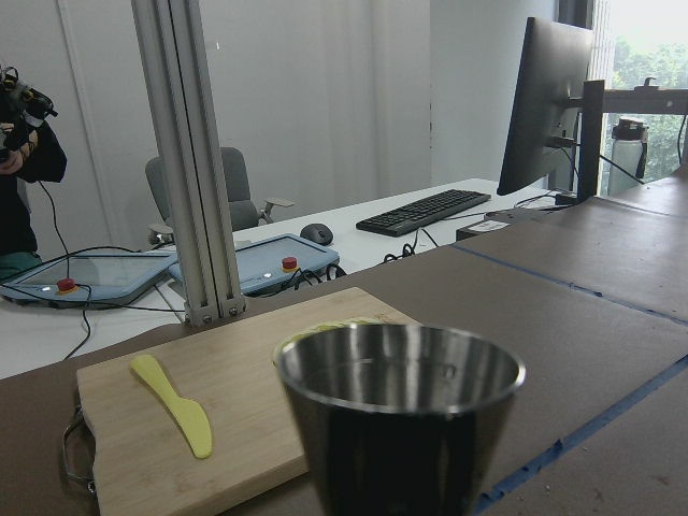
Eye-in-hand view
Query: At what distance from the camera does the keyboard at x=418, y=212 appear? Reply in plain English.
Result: The range from the camera to the keyboard at x=418, y=212 is 53 inches.
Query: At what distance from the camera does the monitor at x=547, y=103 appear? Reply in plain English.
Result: The range from the camera to the monitor at x=547, y=103 is 40 inches.
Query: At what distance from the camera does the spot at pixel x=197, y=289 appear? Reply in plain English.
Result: The range from the camera to the spot at pixel x=197, y=289 is 23 inches.
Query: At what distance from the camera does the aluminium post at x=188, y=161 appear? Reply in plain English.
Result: The range from the camera to the aluminium post at x=188, y=161 is 21 inches.
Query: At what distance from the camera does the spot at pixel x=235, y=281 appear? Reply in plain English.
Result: The range from the camera to the spot at pixel x=235, y=281 is 24 inches.
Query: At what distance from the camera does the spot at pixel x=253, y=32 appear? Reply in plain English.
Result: The range from the camera to the spot at pixel x=253, y=32 is 97 inches.
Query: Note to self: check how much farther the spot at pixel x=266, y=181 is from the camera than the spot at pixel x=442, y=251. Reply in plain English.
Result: From the camera, the spot at pixel x=266, y=181 is more distant than the spot at pixel x=442, y=251 by 75 inches.
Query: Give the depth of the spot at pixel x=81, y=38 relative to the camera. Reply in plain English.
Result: The estimated depth of the spot at pixel x=81, y=38 from the camera is 81 inches.
